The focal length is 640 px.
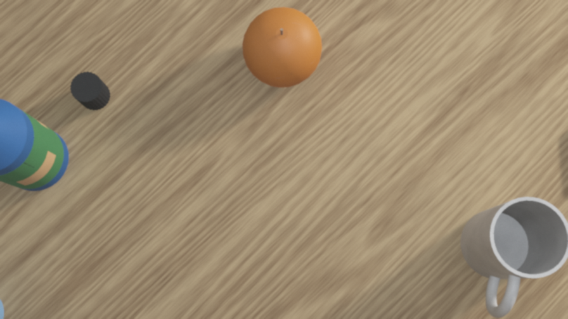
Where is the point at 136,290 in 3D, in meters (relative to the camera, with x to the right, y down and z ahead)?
(-0.143, 0.127, 0.621)

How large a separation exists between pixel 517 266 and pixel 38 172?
1.513ft

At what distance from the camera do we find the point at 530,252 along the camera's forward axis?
0.613 metres

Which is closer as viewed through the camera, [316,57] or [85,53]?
[316,57]

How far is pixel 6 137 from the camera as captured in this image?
0.527 metres

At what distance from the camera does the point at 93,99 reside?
2.056ft

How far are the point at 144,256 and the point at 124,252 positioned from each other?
21mm

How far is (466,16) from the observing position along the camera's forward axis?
673 mm

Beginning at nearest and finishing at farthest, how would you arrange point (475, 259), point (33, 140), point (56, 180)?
point (33, 140) → point (475, 259) → point (56, 180)

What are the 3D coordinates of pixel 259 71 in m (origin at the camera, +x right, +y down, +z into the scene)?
(-0.023, -0.084, 0.610)

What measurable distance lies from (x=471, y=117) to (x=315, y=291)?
236 mm

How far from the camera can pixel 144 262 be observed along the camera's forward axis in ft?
2.054

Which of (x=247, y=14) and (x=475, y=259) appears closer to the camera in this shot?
(x=475, y=259)

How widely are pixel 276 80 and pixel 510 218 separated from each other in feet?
0.870

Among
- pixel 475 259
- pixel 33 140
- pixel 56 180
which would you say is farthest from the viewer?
pixel 56 180

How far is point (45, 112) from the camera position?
2.152ft

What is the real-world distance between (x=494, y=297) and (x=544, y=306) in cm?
6.5

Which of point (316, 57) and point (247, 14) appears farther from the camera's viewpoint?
point (247, 14)

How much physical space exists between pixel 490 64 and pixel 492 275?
0.218 metres

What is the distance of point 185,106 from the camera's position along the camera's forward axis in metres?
0.656

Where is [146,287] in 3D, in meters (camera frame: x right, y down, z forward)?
(-0.133, 0.124, 0.621)

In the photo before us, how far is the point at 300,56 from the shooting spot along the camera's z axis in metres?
0.598

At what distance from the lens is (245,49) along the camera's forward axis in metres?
0.614
